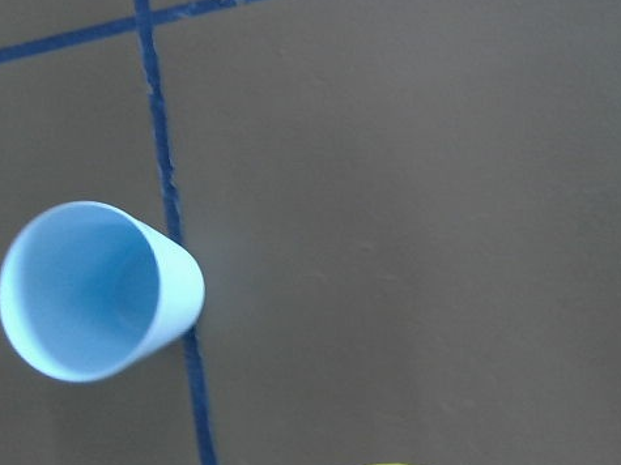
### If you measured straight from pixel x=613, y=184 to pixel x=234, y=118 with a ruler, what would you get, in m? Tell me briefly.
The distance separating pixel x=613, y=184 and pixel x=234, y=118 is roughly 0.217m.

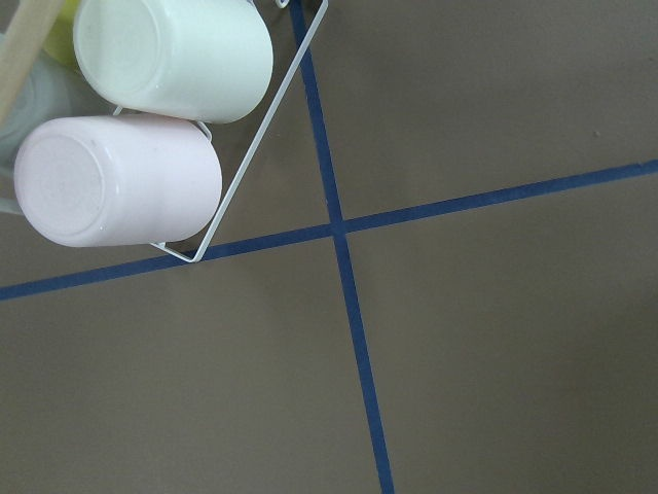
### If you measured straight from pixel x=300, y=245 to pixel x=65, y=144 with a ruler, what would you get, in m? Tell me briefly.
The distance separating pixel x=300, y=245 and pixel x=65, y=144 is roughly 0.191m.

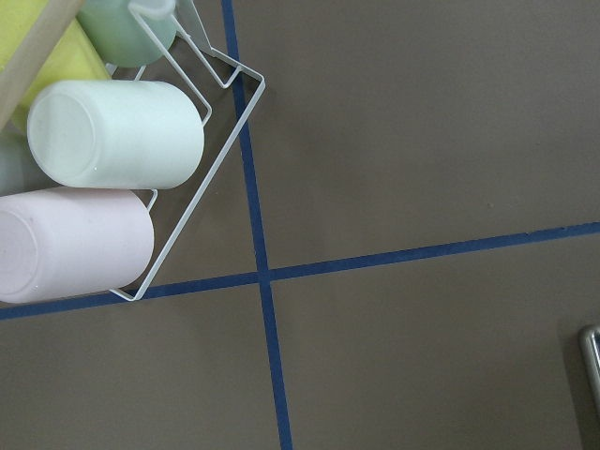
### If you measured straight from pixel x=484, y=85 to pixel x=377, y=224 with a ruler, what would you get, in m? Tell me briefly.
The distance separating pixel x=484, y=85 and pixel x=377, y=224 is roughly 0.161m.

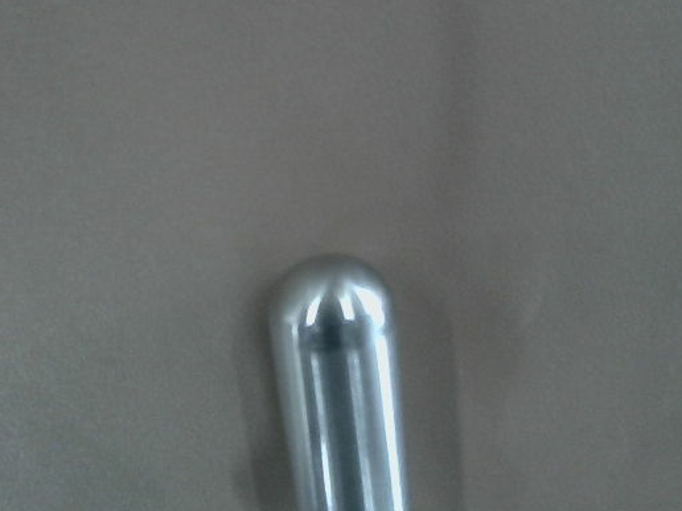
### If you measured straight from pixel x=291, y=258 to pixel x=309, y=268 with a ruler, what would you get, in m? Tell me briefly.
The distance separating pixel x=291, y=258 and pixel x=309, y=268 is roughly 0.005m.

